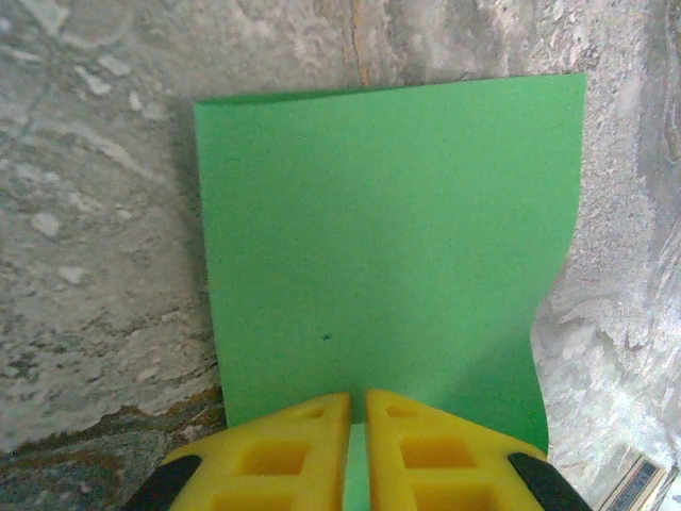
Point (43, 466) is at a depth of 0.058 m.
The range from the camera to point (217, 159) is 0.056 m.
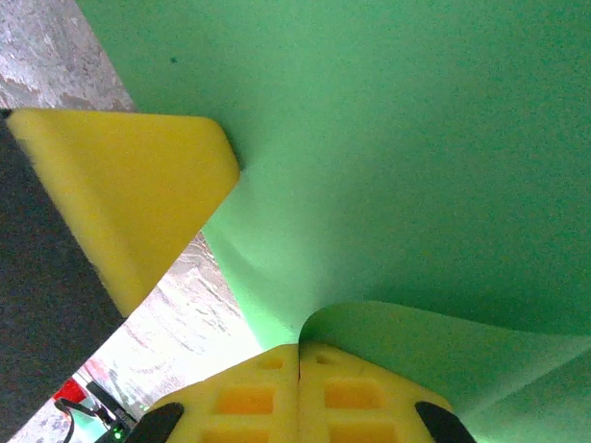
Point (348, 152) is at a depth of 0.067 m.
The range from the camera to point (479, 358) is 0.065 m.
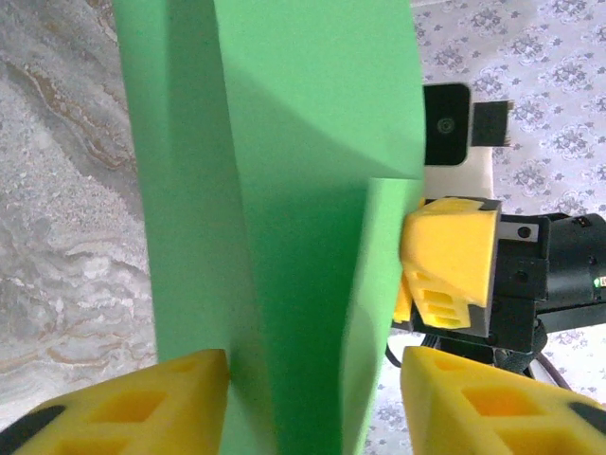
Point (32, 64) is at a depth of 0.226 m.
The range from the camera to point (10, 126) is 0.212 m.
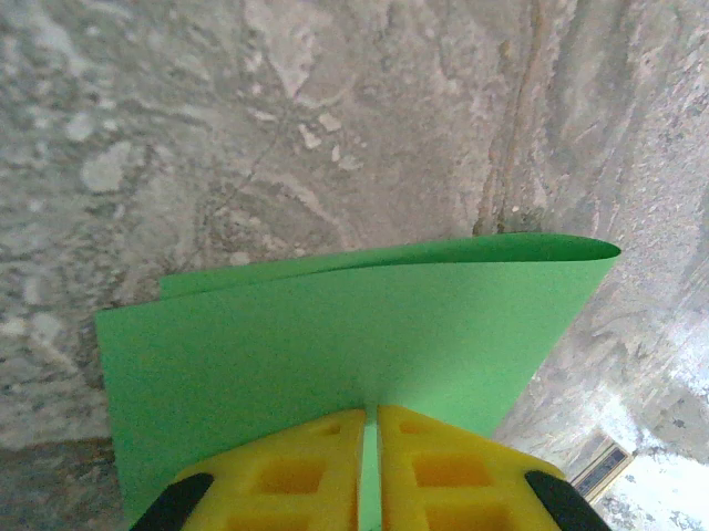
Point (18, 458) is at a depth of 0.051 m.
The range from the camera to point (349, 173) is 0.056 m.
